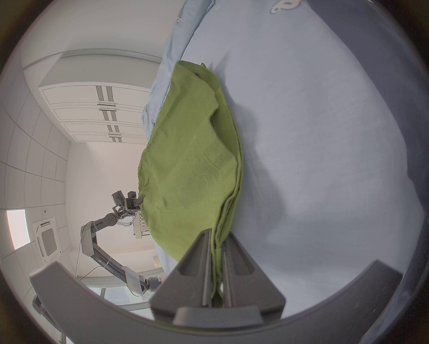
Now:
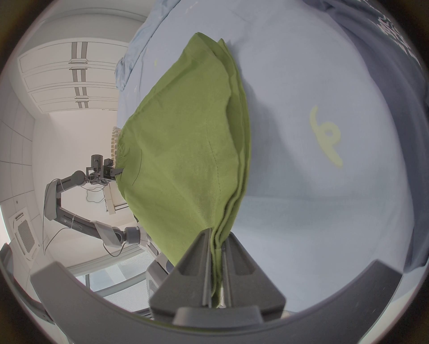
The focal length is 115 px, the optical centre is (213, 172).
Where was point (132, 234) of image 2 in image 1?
[154, 284]
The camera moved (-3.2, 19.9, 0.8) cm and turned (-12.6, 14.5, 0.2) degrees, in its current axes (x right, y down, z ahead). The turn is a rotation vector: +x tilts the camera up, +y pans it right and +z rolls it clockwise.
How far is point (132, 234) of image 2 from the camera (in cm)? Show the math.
In image 1: (154, 284)
Lens distortion: too large to triangulate
Depth: about 41.4 cm
